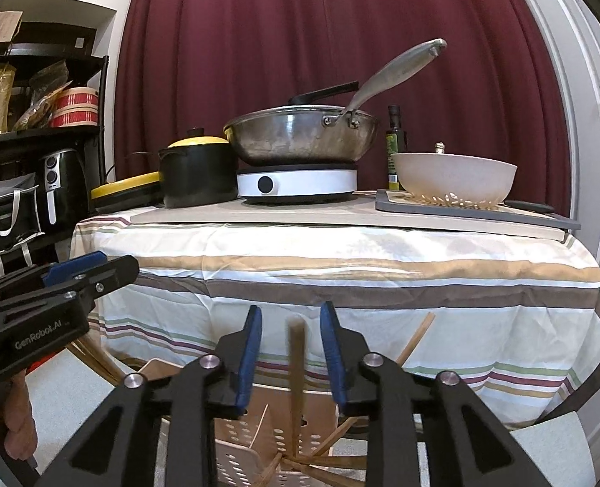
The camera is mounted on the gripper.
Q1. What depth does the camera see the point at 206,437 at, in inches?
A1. 1.9 in

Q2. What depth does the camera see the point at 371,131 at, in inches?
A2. 16.7 in

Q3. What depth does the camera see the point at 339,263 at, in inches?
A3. 11.8 in

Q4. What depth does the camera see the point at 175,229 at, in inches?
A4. 16.9 in

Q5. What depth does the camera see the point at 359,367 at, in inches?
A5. 3.1 in

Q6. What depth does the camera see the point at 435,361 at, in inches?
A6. 11.0 in

